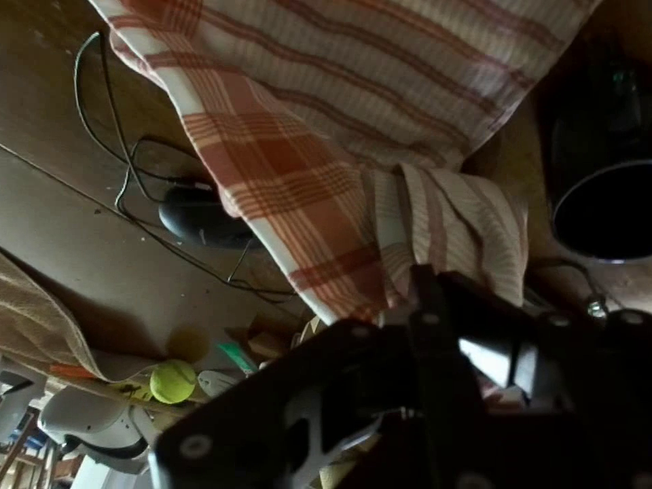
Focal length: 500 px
Prompt: How far is point x=498, y=149 from me, looking through this camera?
Response: 35.7 cm

Prompt: More than 30 cm between the camera and point x=159, y=248?
Response: yes

Prompt: in the picture how much farther away point x=200, y=317 is than point x=240, y=229
Response: 20.4 cm

Prompt: how far away is point x=278, y=313 from point x=159, y=248
Response: 15.9 cm

Prompt: Tell which is farther away: point x=157, y=260 or point x=153, y=382.
Response: point x=153, y=382

Prompt: Distance between point x=157, y=260 and point x=498, y=149 please
Response: 38.7 cm

Prompt: In this photo, does point x=278, y=313 lie less than 30 cm from the point the shot was taken from?
Response: no

Prompt: Point x=240, y=229 from point x=200, y=317, distance?
Response: 24.6 cm

